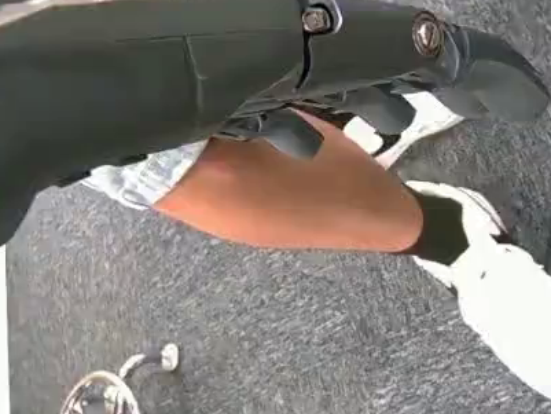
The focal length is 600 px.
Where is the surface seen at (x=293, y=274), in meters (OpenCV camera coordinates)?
(0.028, 0.095, 0.838)

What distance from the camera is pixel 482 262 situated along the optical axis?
1.693 feet

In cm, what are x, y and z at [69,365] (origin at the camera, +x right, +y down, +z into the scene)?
(-43.4, 34.1, 133.1)

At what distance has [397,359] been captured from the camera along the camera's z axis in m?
0.665

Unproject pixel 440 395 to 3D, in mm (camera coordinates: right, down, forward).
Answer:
(177, 202, 609)

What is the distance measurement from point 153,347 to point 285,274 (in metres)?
0.364

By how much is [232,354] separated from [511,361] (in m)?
0.499

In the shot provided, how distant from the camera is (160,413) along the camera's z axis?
1035 millimetres

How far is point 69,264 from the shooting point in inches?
55.59

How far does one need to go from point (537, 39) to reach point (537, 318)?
28.7cm

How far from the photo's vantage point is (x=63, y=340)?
137.2cm

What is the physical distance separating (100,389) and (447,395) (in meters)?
0.766

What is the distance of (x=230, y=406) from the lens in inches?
35.25

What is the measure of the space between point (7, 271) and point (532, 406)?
1.514 m

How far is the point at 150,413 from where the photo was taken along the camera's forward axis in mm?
1055

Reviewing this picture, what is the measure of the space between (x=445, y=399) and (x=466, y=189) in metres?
0.224

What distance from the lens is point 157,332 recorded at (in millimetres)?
1086

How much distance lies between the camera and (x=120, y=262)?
1238 mm
